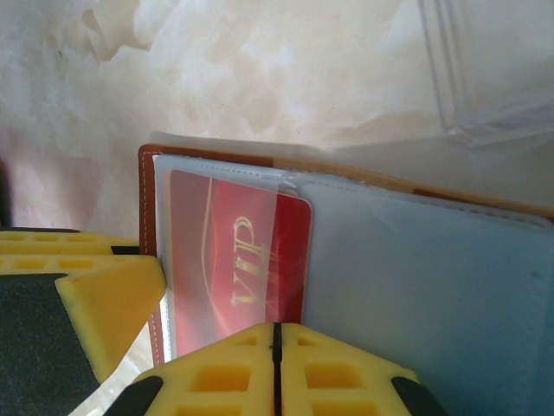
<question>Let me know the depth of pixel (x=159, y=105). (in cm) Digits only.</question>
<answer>12.3</answer>
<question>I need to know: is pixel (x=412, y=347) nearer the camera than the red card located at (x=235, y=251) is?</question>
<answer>yes</answer>
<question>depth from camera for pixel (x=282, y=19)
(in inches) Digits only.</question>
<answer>3.4</answer>
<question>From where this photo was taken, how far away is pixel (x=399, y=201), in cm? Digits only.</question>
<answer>7.1</answer>
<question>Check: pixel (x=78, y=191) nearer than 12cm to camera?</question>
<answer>no</answer>
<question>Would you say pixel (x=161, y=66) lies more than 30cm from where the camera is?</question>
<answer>no</answer>
